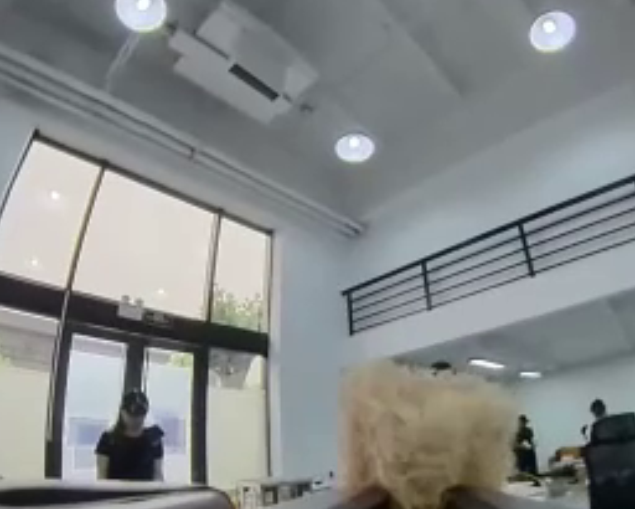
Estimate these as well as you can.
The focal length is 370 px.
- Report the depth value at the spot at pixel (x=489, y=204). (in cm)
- 462.1 centimetres, roughly.
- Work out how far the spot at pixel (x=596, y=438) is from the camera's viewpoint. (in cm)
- The spot at pixel (x=596, y=438) sits about 165.8 centimetres away.
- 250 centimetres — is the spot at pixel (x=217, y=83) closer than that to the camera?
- No.
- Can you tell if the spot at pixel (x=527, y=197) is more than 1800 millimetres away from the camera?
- Yes.
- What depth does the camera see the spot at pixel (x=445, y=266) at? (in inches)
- It's 188.5 inches away.
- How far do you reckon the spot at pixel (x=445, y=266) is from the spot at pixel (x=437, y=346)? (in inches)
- About 42.5 inches apart.
